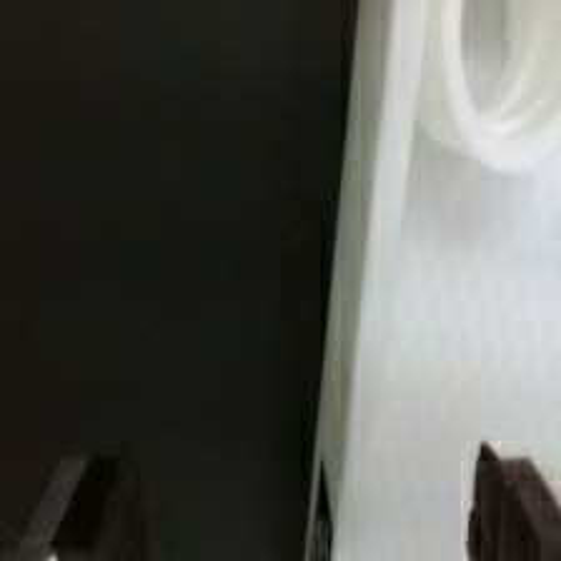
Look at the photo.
Of the point at column 489, row 482 and the point at column 269, row 58, nearest the camera position is the point at column 489, row 482.
